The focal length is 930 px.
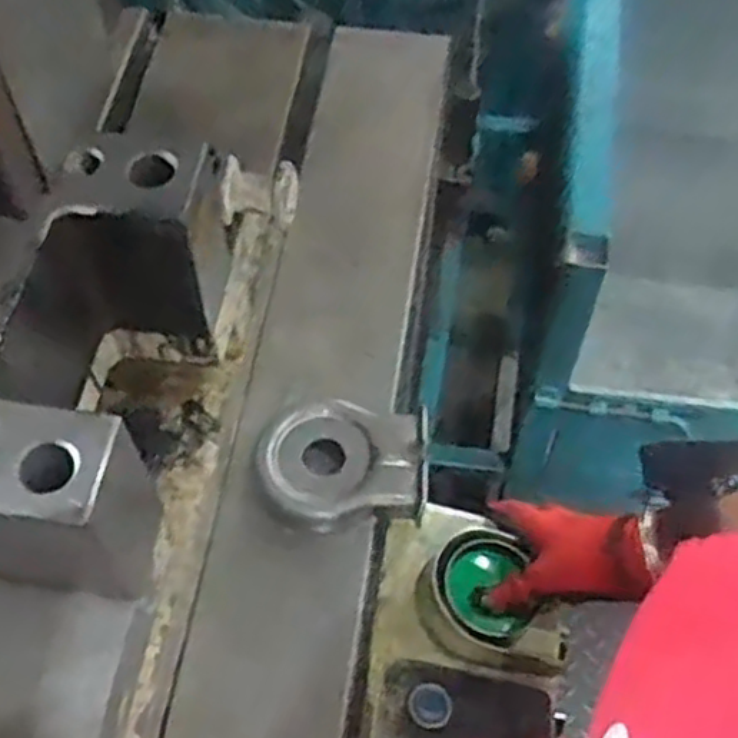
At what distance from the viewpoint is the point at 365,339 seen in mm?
780

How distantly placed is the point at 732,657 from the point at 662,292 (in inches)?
40.58

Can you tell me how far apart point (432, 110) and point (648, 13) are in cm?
60.5

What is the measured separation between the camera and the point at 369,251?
1134mm

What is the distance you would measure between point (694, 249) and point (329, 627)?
3.316 feet

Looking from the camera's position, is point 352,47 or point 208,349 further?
point 352,47

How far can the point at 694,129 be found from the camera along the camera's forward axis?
1.34 metres

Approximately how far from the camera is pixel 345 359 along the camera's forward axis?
0.76 m

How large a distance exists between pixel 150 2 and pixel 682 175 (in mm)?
1086

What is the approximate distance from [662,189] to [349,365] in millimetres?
820

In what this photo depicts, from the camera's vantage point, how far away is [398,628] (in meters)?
0.63

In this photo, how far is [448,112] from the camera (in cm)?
97.7

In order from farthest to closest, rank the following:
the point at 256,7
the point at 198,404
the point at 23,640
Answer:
the point at 256,7, the point at 198,404, the point at 23,640

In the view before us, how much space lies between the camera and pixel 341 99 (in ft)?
3.24

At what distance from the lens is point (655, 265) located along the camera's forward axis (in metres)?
1.45

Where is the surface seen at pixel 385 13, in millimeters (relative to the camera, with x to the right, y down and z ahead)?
(32, -709, 1958)

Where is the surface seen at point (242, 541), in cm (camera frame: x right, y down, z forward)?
(-9.0, 12.2, 65.0)

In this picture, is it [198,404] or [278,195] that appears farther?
[198,404]

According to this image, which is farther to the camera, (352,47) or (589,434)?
(589,434)

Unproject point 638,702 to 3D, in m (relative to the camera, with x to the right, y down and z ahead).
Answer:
(0.094, 0.116, 0.316)

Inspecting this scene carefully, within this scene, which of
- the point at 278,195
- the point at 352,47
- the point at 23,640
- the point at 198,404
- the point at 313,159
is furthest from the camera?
the point at 313,159

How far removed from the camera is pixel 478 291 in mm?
2132

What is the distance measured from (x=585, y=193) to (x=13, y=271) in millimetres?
1097
